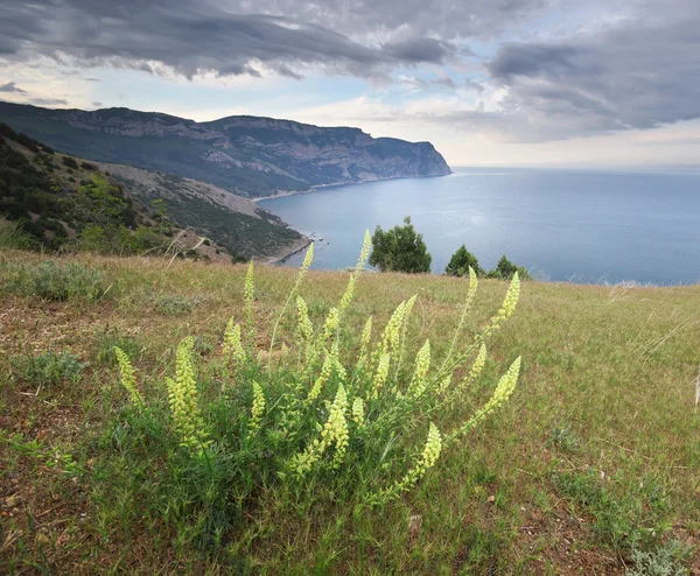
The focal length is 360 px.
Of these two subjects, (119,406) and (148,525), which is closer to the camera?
(148,525)

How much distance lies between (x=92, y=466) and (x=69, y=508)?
294 millimetres

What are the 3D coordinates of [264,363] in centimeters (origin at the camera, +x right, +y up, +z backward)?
(-96, -84, -406)

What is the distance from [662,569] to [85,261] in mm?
10091

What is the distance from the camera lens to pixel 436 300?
33.8ft

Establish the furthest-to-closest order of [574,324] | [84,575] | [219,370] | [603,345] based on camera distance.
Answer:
[574,324]
[603,345]
[219,370]
[84,575]

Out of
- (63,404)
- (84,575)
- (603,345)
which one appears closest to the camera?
(84,575)

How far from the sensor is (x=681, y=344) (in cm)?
798

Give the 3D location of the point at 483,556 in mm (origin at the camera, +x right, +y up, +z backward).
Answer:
(932, -1875, -2537)

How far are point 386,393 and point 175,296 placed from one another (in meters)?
4.75

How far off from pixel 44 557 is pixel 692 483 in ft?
17.1

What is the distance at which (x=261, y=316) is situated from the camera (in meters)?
6.83

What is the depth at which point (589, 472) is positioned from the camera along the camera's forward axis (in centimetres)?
341

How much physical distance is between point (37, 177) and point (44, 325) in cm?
5581

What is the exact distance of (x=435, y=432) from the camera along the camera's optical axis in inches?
91.4

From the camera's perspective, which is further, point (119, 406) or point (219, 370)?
point (219, 370)

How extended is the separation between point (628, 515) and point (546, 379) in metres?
2.72

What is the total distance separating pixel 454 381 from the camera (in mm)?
5254

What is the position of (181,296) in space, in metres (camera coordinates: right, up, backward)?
(-3.15, -0.16, -6.79)

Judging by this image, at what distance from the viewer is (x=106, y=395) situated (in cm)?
345

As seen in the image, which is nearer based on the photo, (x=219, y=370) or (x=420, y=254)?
(x=219, y=370)

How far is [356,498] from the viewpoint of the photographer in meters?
2.65

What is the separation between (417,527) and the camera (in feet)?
8.89
